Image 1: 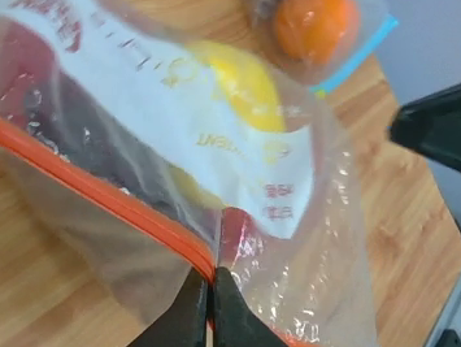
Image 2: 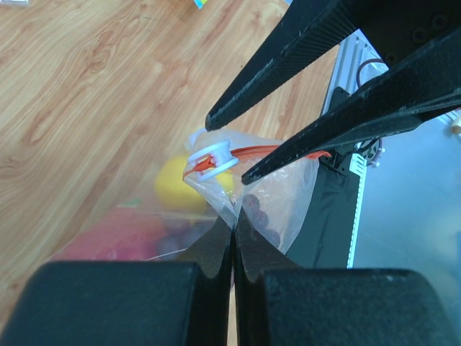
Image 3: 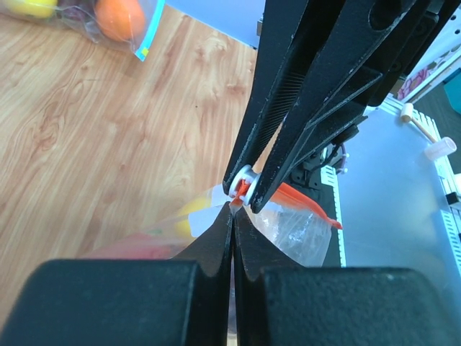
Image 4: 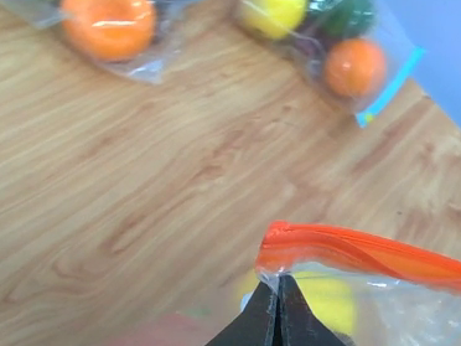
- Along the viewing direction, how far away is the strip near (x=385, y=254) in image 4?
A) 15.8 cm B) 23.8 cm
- A
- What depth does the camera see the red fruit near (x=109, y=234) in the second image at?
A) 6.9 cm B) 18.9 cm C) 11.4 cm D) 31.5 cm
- D
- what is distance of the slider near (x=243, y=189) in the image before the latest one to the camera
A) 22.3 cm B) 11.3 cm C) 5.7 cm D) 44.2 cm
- B
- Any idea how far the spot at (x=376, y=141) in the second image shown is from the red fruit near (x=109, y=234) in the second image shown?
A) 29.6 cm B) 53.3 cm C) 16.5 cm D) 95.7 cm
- B
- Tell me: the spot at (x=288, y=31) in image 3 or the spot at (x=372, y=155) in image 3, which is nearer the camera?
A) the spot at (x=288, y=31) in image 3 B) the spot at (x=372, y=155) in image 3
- A
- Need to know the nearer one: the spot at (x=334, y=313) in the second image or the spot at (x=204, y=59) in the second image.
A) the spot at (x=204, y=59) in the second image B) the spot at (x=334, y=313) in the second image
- B
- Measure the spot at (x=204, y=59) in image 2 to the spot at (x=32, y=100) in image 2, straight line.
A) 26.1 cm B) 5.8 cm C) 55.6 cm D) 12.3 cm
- A
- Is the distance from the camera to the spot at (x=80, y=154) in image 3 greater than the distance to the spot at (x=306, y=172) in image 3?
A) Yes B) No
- B
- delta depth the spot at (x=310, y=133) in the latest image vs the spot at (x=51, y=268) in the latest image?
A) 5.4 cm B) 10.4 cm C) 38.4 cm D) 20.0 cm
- D
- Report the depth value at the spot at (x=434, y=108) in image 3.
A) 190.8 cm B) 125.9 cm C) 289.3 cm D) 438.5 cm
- C
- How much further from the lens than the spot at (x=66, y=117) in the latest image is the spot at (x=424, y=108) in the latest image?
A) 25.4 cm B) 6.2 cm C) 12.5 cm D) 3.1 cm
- A
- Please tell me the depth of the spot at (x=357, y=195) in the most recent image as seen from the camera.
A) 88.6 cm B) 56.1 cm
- B
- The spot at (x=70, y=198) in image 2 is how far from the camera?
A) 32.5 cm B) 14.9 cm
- A
